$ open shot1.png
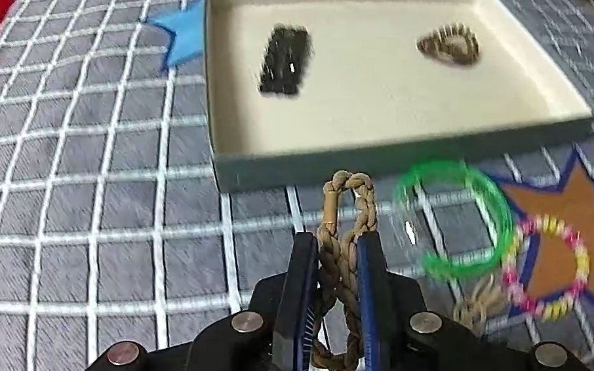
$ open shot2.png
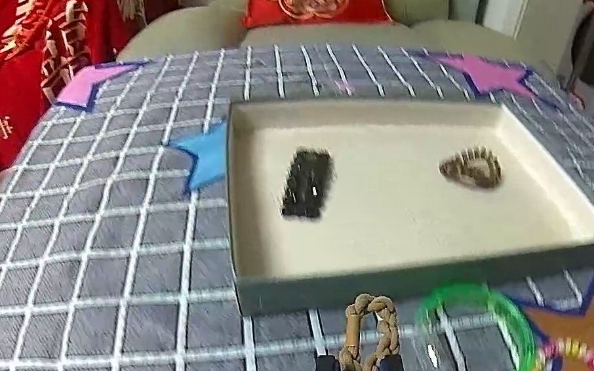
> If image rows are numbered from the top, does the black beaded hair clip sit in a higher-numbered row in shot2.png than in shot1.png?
yes
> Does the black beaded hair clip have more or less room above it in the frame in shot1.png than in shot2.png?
less
